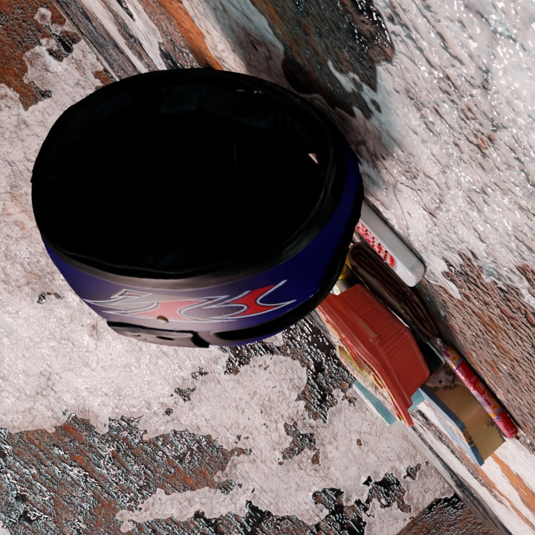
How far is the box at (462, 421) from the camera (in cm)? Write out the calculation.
Edge pixels: (427, 380), (496, 449)
True size ~ 13.4 cm
Size in pixels = sqrt((496 - 427)**2 + (449 - 380)**2) = 98 px
Focal length ~ 680 px
Distance from the camera = focal length * true size / size in pixels = 680 * 13.4 / 98 = 93.0 cm
